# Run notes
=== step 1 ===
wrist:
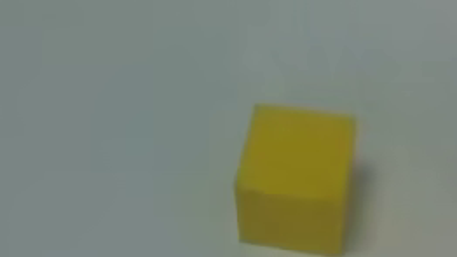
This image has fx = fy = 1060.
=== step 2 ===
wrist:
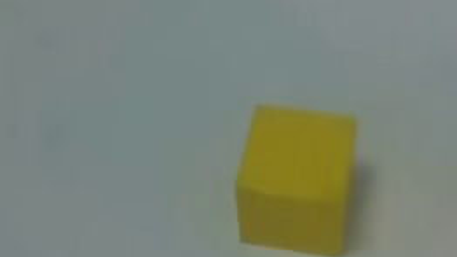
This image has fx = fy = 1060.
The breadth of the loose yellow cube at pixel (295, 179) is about 4.1 cm.
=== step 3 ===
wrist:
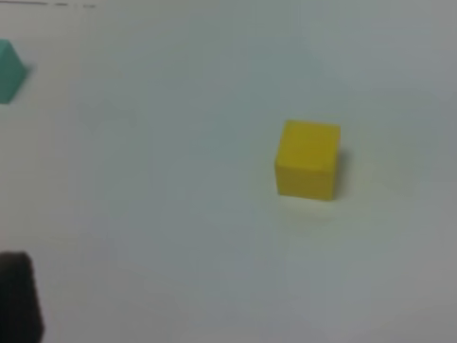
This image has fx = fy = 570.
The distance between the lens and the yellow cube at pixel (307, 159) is 38.6 cm.
